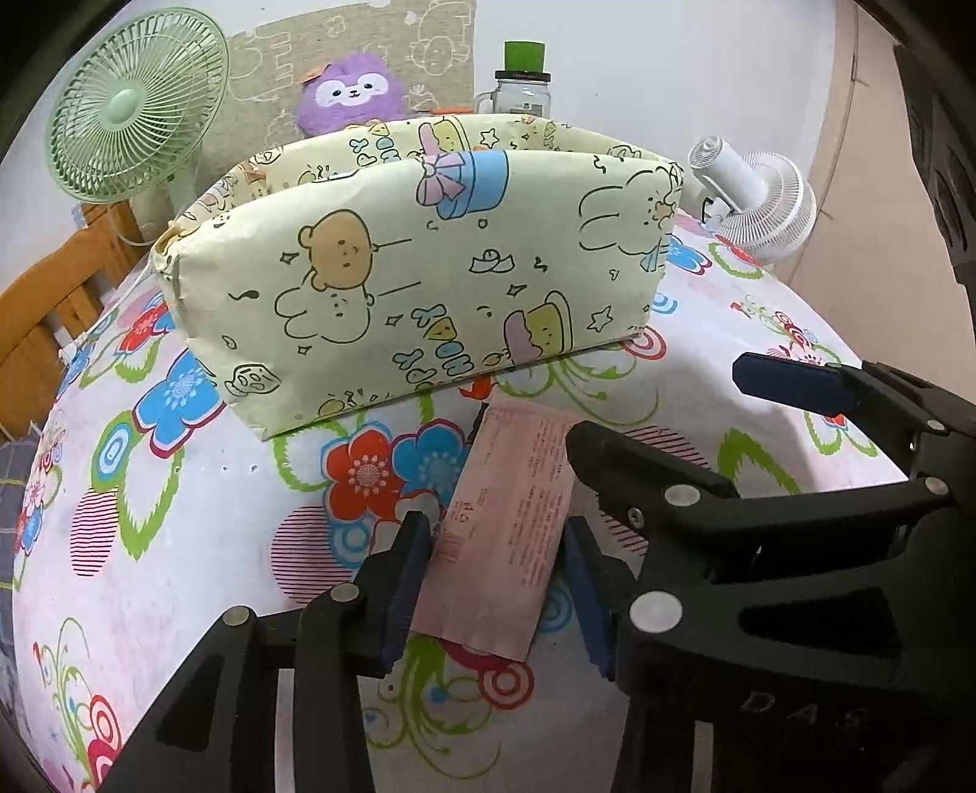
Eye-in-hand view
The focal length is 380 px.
The pink packet: how wide, in millimetres? No need to be exact.
Answer: 38
The pink packet — depth, in millimetres? No need to be exact.
Answer: 108
